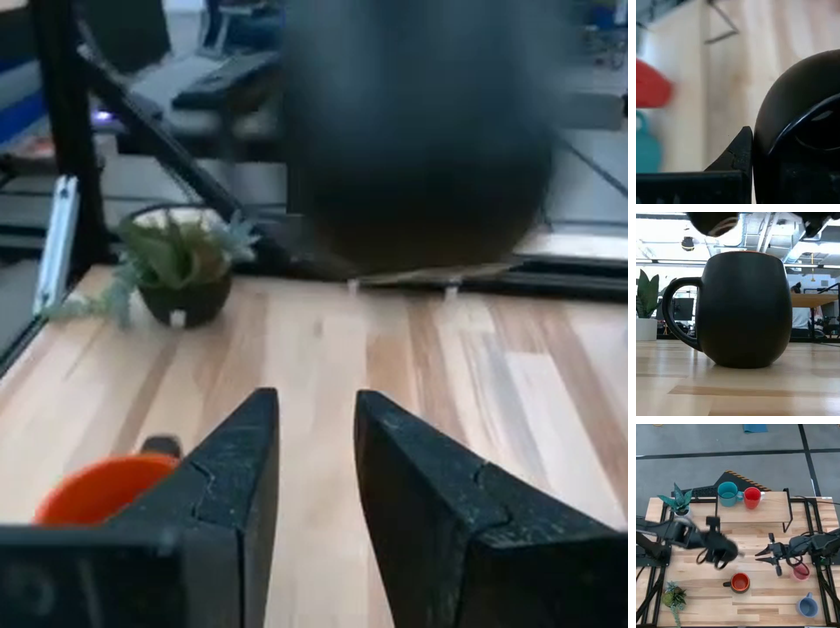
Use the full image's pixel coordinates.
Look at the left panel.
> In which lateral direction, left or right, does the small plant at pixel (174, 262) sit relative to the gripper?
Left, no doubt.
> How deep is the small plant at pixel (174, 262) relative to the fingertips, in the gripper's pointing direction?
Around 0.397 metres to go.
